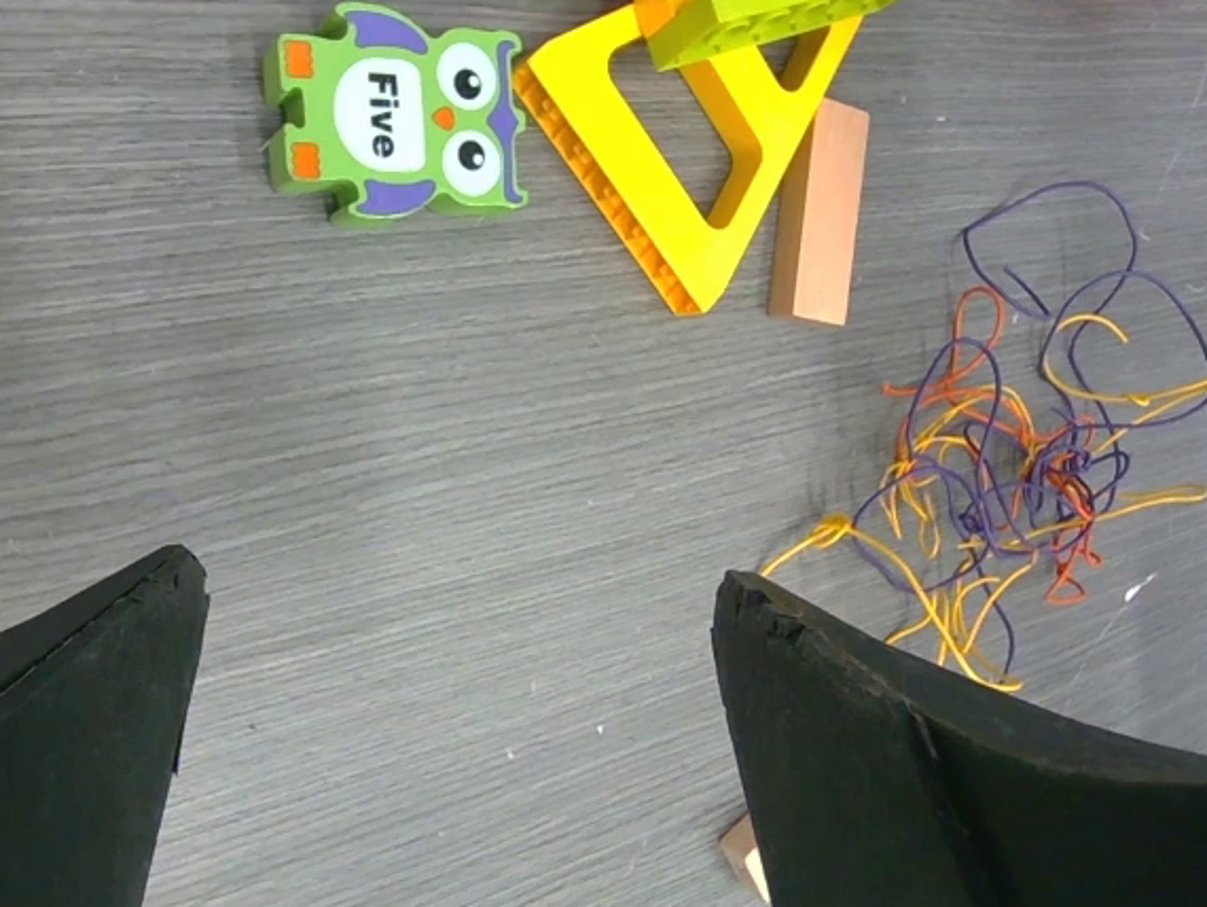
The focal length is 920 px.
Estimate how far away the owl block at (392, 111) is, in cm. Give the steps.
Real size ≈ 6.4 cm
Edge pixels: (285, 116), (516, 106)
Apparent size = sqrt((516 - 285)^2 + (116 - 106)^2) = 231 px
Depth = focal length * real size / apparent size = 920 * 6.4 / 231 = 25.5 cm
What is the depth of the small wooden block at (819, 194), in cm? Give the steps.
Real size ≈ 7.5 cm
Edge pixels: (805, 319), (831, 101)
Apparent size = sqrt((831 - 805)^2 + (319 - 101)^2) = 220 px
Depth = focal length * real size / apparent size = 920 * 7.5 / 220 = 31.4 cm
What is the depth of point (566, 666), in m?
0.303
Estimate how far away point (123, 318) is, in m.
0.235
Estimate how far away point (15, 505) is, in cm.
22.8
